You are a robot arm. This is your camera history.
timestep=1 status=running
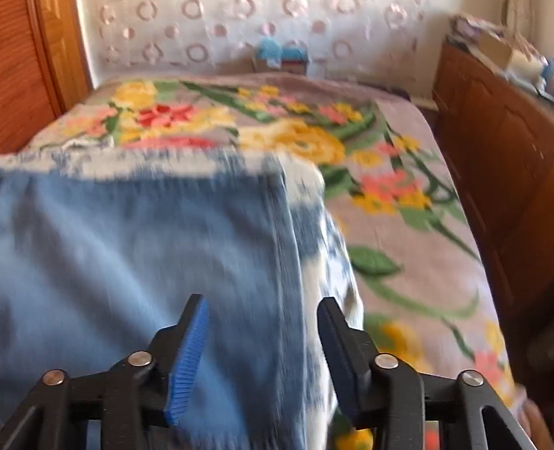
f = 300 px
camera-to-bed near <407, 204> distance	0.679 metres
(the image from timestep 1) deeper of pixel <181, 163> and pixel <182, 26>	Pixel <182, 26>
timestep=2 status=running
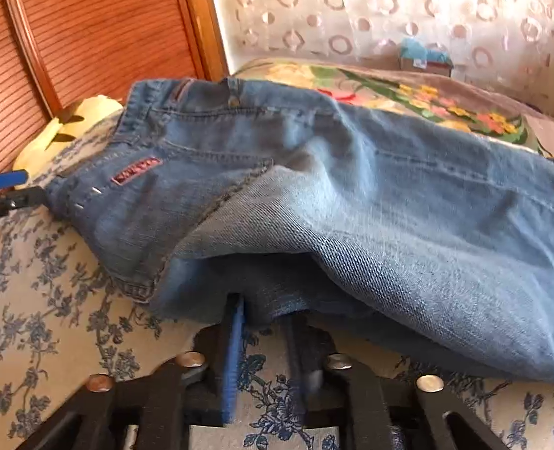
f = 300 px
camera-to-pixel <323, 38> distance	1.704 metres
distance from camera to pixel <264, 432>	0.121 metres
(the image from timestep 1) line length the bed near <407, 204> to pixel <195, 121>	0.702 metres
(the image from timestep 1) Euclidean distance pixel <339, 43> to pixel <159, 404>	1.969 metres
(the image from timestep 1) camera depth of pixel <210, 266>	0.205 metres
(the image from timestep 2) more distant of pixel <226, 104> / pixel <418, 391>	Pixel <226, 104>
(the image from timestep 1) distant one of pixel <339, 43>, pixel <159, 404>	Pixel <339, 43>
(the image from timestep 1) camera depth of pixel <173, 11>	1.480 metres
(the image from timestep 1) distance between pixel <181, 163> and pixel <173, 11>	1.872 metres
